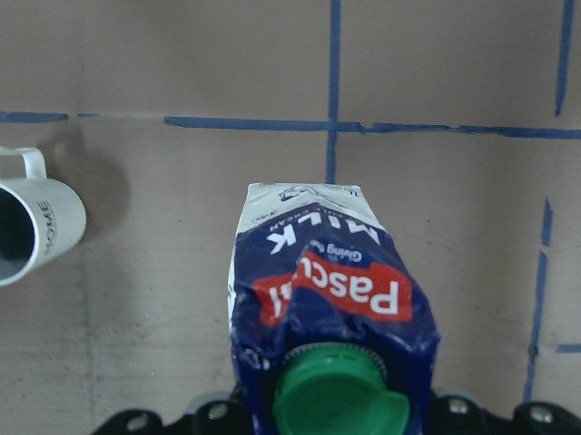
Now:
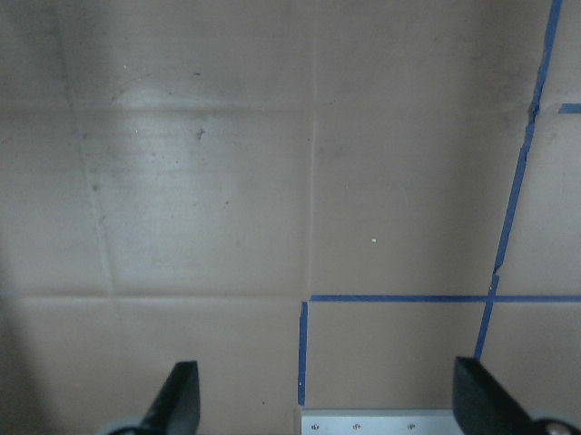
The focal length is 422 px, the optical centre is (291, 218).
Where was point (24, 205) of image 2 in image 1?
out of view
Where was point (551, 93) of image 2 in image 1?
[546, 335]
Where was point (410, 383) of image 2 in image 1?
out of view
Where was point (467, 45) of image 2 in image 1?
[467, 296]
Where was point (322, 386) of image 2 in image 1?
out of view
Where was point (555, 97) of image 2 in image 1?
[550, 338]
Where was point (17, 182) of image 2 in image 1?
[19, 421]
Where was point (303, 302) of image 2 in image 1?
out of view
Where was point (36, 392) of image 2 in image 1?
out of view
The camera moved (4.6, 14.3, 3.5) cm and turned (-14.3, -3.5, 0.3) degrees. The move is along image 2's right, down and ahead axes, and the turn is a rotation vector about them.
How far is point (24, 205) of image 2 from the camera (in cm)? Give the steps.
Match in image 1: out of view, so can't triangulate
Depth ≈ 48.8 cm
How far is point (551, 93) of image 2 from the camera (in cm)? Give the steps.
Match in image 1: (546, 335)
Lens distortion: small
Corrected for the turn = (546, 335) rotated by (14.3, 3.5, -0.3) degrees = (573, 228)
Disparity in y = 228 − 93 = 135 px
Pixels from centre = 228 − 218 = 10 px
Depth = (focal length × move down − pixels from centre × move ahead) / disparity = (422 × 14.3 − 10 × 3.5) / 135 = (6034.6 − 35) / 135 = 5999.6 / 135 = 44.4 cm
